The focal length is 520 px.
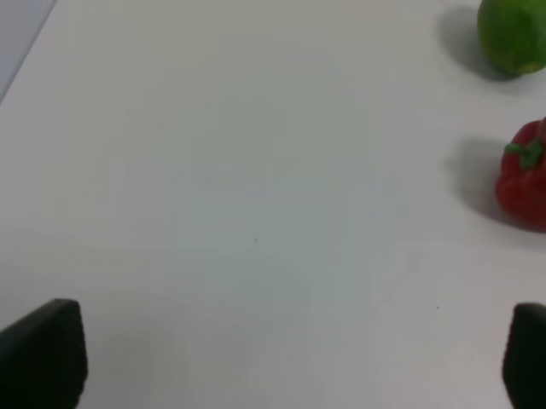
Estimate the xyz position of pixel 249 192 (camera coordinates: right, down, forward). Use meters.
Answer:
(-0.022, -0.012, 0.411)

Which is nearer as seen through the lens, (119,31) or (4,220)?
(4,220)

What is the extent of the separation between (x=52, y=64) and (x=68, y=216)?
162 millimetres

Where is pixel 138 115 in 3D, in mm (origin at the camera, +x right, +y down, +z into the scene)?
(-118, -79, 443)

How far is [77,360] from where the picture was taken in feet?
0.390

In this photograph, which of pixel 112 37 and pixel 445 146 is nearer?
pixel 445 146

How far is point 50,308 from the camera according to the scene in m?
0.113

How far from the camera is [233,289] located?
0.370 meters

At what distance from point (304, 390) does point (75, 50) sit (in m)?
0.360

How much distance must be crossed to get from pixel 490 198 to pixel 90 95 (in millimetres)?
346

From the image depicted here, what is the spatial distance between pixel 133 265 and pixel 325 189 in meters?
0.158

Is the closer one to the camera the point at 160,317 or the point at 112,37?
the point at 160,317

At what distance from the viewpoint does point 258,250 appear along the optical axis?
15.18 inches

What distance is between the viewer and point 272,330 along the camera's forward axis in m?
0.356

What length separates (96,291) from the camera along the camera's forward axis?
0.365 meters

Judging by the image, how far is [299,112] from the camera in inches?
17.85

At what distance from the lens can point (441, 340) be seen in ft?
1.166
